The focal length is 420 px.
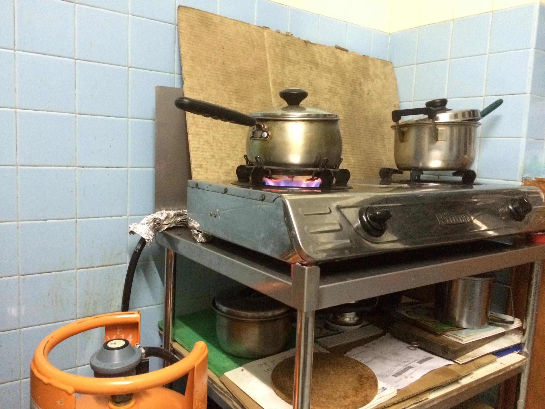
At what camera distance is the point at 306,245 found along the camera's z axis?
2.09 feet

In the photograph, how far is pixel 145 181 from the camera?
3.76 feet

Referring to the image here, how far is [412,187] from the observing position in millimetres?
993

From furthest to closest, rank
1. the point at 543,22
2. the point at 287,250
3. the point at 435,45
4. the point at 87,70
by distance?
1. the point at 435,45
2. the point at 543,22
3. the point at 87,70
4. the point at 287,250

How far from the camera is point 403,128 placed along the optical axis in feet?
3.86

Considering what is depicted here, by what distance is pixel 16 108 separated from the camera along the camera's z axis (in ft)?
3.14

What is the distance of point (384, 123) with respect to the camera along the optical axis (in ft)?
5.05

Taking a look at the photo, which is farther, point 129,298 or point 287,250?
point 129,298

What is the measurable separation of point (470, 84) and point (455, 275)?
2.57 ft

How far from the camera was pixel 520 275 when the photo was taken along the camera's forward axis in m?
1.23

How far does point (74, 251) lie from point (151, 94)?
45 centimetres

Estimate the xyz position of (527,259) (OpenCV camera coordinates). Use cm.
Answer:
(63, 13, 103)

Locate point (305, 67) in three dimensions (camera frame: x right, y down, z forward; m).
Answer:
(0.11, -0.44, 1.36)

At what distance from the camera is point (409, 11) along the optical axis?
1.57m

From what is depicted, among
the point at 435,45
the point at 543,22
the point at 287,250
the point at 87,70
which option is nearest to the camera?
the point at 287,250

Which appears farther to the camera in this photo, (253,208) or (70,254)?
(70,254)

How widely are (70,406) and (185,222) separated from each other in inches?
20.8

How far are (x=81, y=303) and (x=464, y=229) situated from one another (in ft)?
3.05

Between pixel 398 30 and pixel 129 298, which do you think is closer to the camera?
pixel 129 298

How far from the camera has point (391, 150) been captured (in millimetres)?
1541

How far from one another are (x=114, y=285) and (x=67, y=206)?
244 millimetres

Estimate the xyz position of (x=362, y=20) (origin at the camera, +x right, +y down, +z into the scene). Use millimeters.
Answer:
(334, -679, 1558)

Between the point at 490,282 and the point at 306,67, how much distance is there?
0.84 metres
